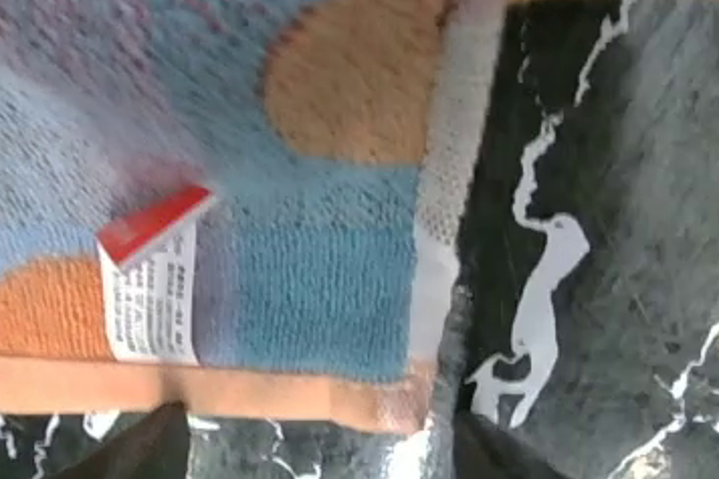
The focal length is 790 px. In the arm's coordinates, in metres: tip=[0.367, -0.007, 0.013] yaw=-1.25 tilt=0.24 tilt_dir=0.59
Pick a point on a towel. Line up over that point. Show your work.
Towel: at (303, 83)
Spot straight below the gripper: (323, 414)
Offset right in the picture ≈ -0.001 m
Offset up in the picture ≈ 0.073 m
Picture right, in the arm's axes = (cos(yaw), sin(yaw)) = (cos(-1.25), sin(-1.25)) = (0.315, -0.949)
Picture up, in the arm's axes = (-sin(yaw), cos(yaw)) = (0.949, 0.315)
Move = offset right × picture right + offset up × picture up = -0.001 × (0.315, -0.949) + 0.073 × (0.949, 0.315) = (0.069, 0.024) m
Target = tip + move = (0.367, -0.007) + (0.069, 0.024) = (0.436, 0.017) m
Distance to move = √(0.069² + 0.024²) = 0.073 m
Lined up already (within 0.02 m)? 0.073 ≥ 0.02, so no
